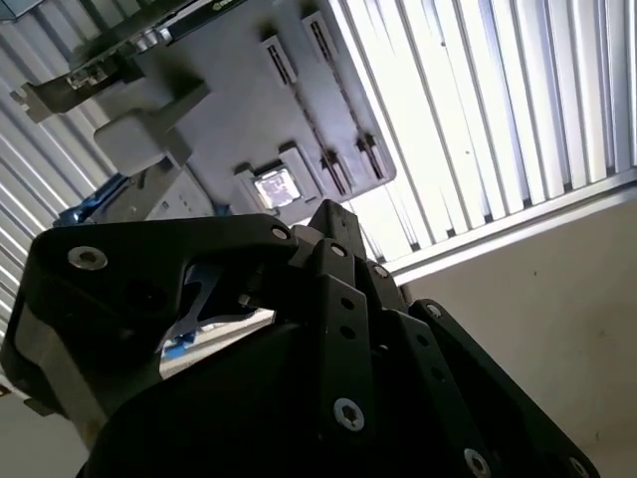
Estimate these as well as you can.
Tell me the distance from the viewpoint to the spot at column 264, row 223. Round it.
~4 inches
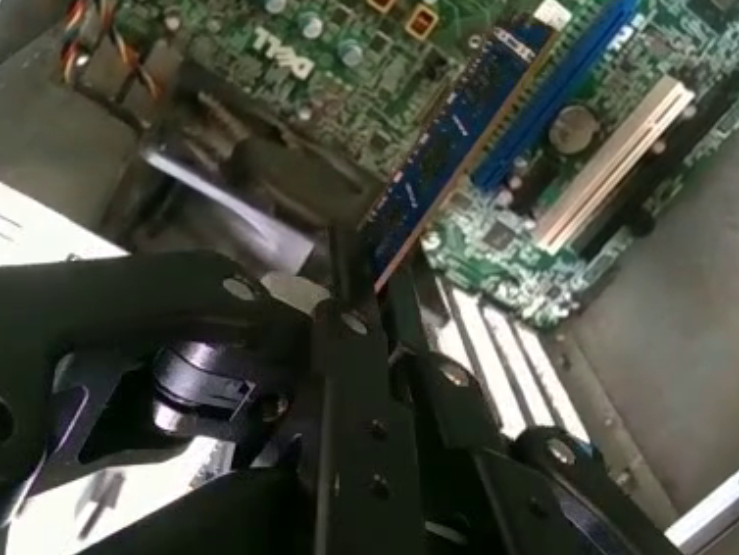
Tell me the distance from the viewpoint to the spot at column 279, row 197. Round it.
~8 inches
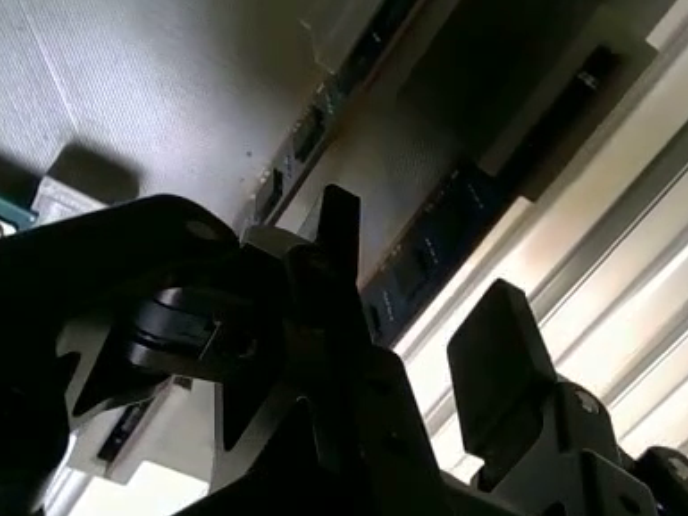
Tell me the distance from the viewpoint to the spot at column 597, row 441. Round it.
~4 inches
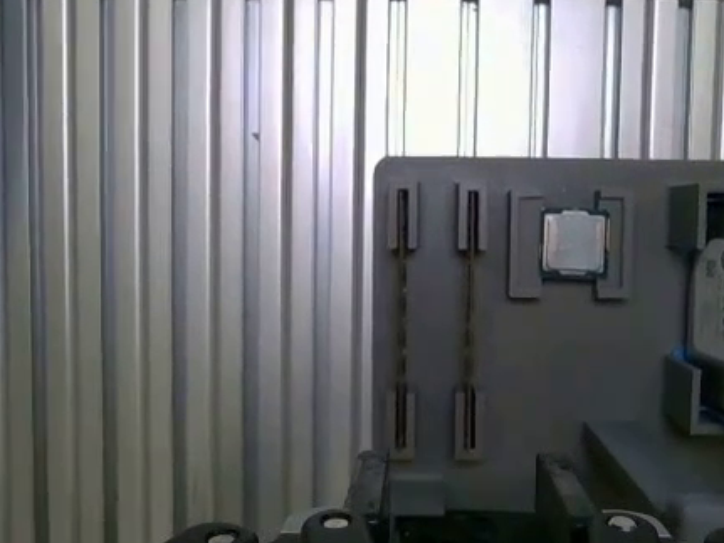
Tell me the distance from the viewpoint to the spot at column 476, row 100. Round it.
~14 inches
